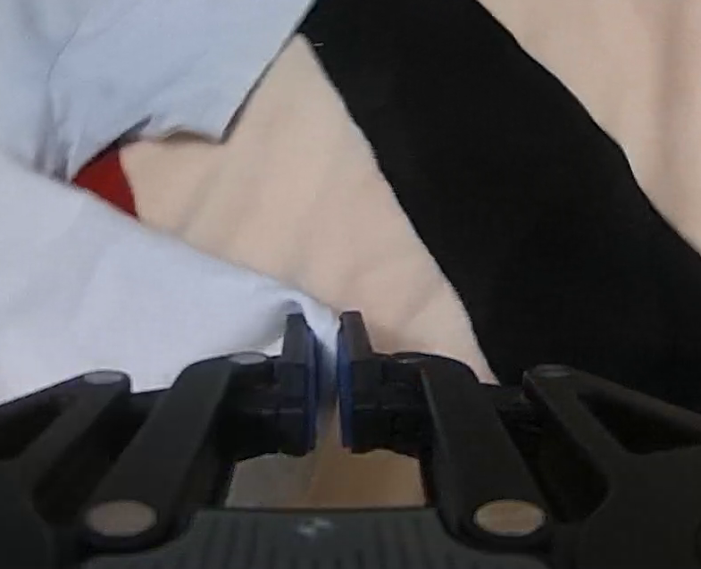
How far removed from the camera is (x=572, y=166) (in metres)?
0.241

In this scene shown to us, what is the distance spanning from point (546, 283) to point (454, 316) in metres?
0.034

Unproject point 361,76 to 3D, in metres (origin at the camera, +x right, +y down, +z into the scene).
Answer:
(0.006, -0.099, 0.306)

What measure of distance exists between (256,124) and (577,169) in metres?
0.152

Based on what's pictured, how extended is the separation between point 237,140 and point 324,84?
5.1cm

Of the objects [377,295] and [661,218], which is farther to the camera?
[377,295]

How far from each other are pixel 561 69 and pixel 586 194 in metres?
0.066

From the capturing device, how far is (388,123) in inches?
11.25

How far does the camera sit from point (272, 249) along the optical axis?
270 mm

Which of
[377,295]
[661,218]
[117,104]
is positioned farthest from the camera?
[117,104]

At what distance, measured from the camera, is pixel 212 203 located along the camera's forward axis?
289mm

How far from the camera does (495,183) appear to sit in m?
0.251

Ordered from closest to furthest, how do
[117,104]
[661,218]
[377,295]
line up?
[661,218]
[377,295]
[117,104]

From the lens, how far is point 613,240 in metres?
0.221

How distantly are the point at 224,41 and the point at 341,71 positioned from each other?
0.247 ft

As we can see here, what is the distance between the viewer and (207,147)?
1.001 feet

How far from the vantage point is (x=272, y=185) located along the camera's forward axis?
28.7 cm

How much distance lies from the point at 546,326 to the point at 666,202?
0.210ft

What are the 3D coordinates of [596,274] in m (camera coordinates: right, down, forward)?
(0.084, -0.001, 0.218)

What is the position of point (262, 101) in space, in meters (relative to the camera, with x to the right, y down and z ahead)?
(-0.043, -0.090, 0.315)

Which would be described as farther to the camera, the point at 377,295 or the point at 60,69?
the point at 60,69

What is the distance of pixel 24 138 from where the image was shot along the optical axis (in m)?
0.326
